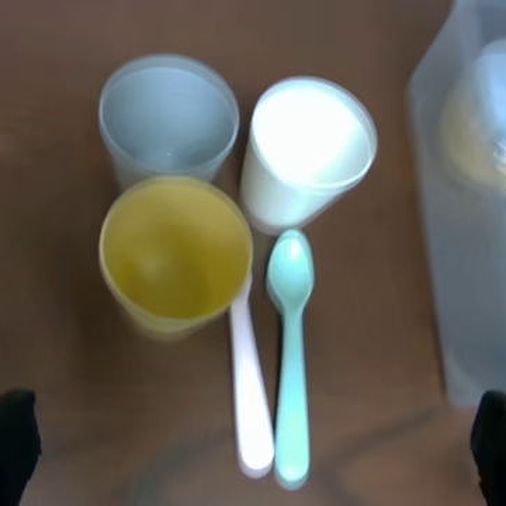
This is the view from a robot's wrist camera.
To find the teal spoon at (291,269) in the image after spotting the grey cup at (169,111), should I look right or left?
right

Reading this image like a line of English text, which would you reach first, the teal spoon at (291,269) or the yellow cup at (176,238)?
the yellow cup

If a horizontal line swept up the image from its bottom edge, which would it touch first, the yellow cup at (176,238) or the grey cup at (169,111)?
the yellow cup

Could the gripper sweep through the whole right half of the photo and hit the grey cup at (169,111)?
no

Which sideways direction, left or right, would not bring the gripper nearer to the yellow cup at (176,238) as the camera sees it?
right

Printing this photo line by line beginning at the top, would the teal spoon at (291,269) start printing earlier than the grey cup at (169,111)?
no

